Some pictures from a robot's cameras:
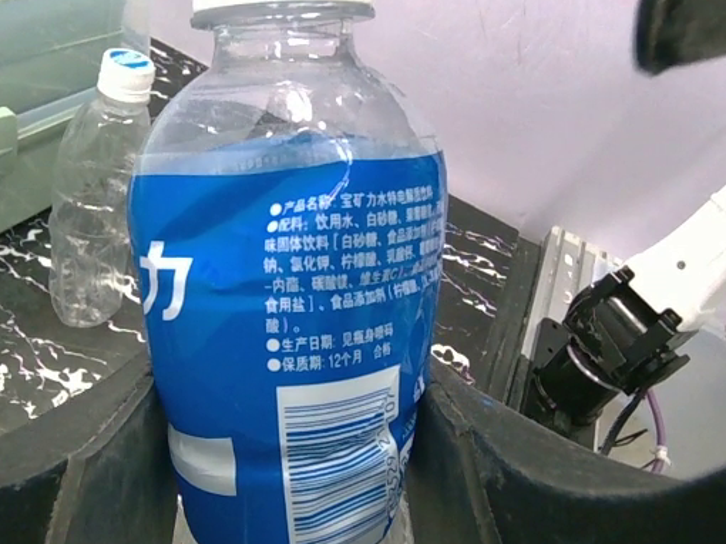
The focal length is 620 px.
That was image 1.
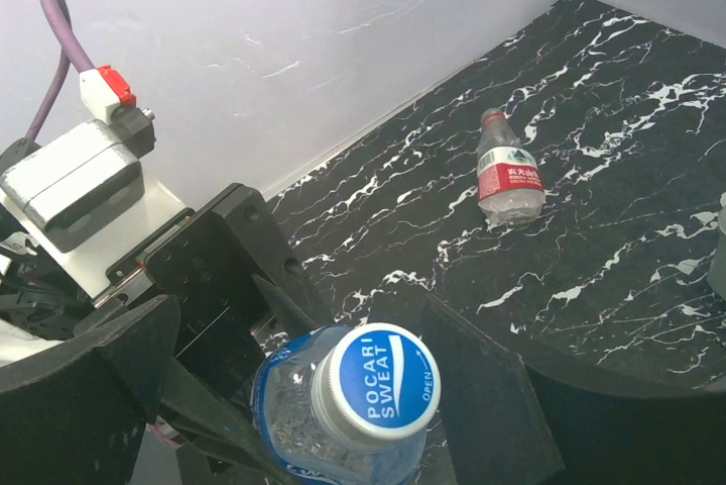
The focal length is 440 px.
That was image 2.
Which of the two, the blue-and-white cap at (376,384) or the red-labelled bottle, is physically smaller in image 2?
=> The blue-and-white cap.
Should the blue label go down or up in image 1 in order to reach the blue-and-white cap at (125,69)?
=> Up.
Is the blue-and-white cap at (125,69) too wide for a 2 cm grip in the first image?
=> Yes.
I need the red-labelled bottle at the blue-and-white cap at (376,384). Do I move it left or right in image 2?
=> Left.
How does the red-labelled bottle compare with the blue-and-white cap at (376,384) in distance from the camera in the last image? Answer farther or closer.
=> Farther.
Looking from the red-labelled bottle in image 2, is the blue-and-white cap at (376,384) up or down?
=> Down.
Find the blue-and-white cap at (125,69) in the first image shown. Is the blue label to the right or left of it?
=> Right.
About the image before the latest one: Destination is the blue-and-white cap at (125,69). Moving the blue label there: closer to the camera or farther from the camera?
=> Farther.
